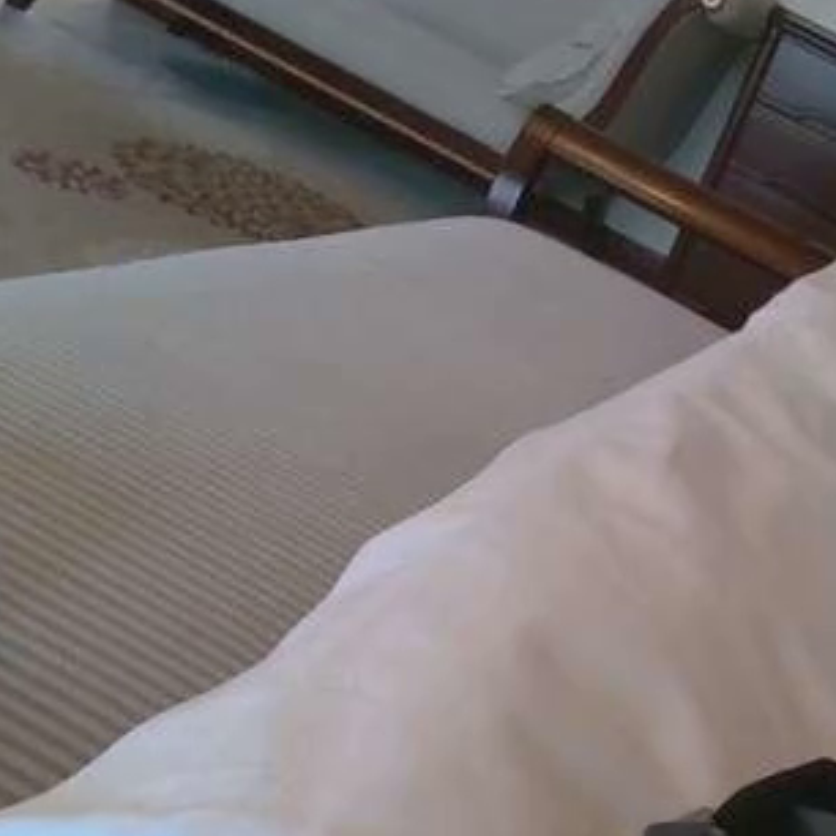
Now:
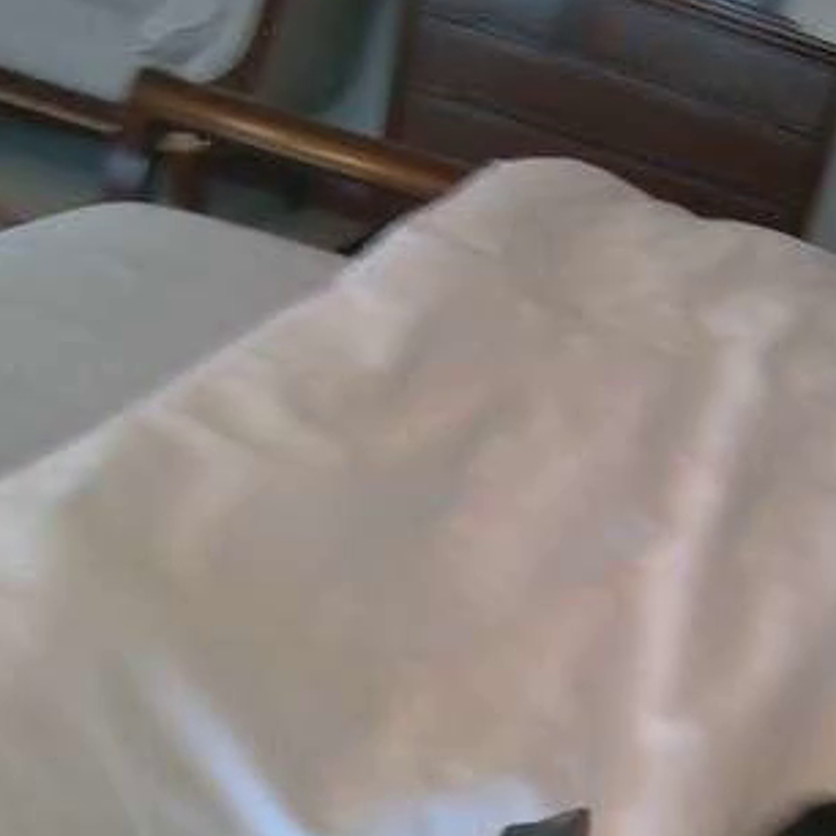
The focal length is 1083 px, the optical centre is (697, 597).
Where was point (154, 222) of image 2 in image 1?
[526, 241]
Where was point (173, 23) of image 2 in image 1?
[533, 76]
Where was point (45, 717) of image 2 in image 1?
[719, 656]
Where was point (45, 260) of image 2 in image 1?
[441, 255]
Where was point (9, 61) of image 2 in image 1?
[389, 86]
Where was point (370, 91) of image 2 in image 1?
[691, 165]
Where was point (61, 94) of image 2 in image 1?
[424, 121]
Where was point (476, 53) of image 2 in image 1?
[800, 147]
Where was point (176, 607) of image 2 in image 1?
[770, 583]
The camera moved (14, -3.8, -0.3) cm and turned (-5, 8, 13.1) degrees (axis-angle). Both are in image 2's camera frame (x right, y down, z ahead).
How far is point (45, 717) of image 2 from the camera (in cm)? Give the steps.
Same point in image 1: (719, 656)
Lens distortion: small
Without the rotation = (719, 656) rotated by (5, -8, -13.1) degrees = (571, 573)
Disparity in x = 571 - 45 = 526 px
Pixels from centre = 571 - 697 = -126 px
Depth = (focal length * move right - pixels from centre * move ahead) / disparity = (1083 * 14 - (-126) * (-0.3)) / 526 = (15162 - 37.8) / 526 = 15124.2 / 526 = 28.8 cm
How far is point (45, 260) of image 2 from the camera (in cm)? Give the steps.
Same point in image 1: (441, 255)
Lens distortion: too large to triangulate
Estimated depth: about 109.4 cm
